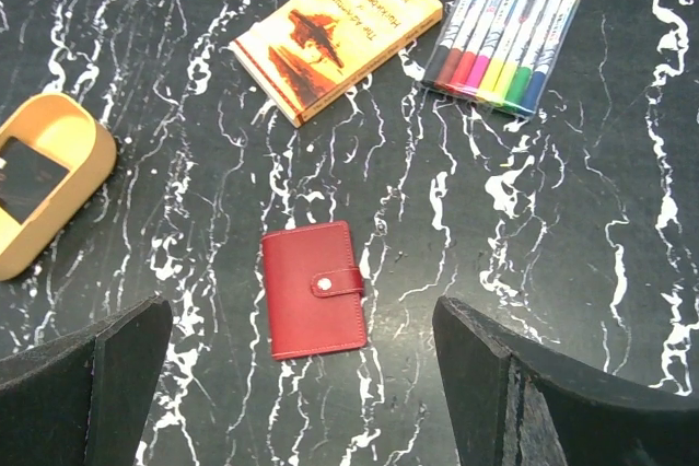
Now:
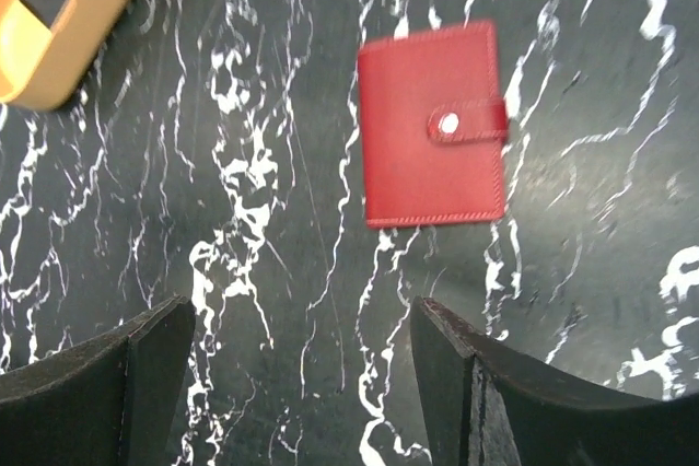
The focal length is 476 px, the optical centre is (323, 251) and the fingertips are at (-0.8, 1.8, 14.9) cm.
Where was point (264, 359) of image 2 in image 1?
out of view
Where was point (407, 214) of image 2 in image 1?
[301, 348]
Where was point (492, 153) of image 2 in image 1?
[355, 302]
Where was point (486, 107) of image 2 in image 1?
[348, 273]
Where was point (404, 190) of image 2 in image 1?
[298, 331]
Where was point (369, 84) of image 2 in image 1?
[270, 259]
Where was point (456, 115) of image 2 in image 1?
[329, 278]
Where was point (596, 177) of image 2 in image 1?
[421, 315]
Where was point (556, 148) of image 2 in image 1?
[395, 297]
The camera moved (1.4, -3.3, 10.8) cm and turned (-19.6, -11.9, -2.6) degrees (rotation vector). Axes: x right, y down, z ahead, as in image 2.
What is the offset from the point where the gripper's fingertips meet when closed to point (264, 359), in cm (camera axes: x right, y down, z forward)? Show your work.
Match in image 1: out of view, so can't triangulate
Depth by eye: about 32.6 cm
Right of the camera = (x - centre x) * depth / focal length = (264 - 323) * 32.6 / 476 = -4.0 cm
Down from the camera = (y - centre y) * depth / focal length = (359 - 251) * 32.6 / 476 = 7.4 cm
From the fingertips = (right, down, depth) - fingertips = (-4.0, 7.4, 32.6) - (-0.8, 1.8, 14.9) = (-3.2, 5.6, 17.7) cm
Would the fingertips close on that exact spot? no
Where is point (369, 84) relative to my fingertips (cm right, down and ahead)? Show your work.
Match in image 1: (270, 259)
Lens distortion: small
Without the rotation = (270, 259) rotated by (19.6, 11.9, 2.6) degrees = (374, 90)
Parallax in y = 90 - 84 = 6 px, too small to triangulate
Depth by eye: about 26.9 cm
Right of the camera = (x - centre x) * depth / focal length = (369 - 323) * 26.9 / 476 = 2.6 cm
Down from the camera = (y - centre y) * depth / focal length = (84 - 251) * 26.9 / 476 = -9.4 cm
From the fingertips = (right, down, depth) - fingertips = (2.6, -9.4, 26.9) - (-0.8, 1.8, 14.9) = (3.4, -11.2, 12.0) cm
Would the fingertips close on that exact spot? no
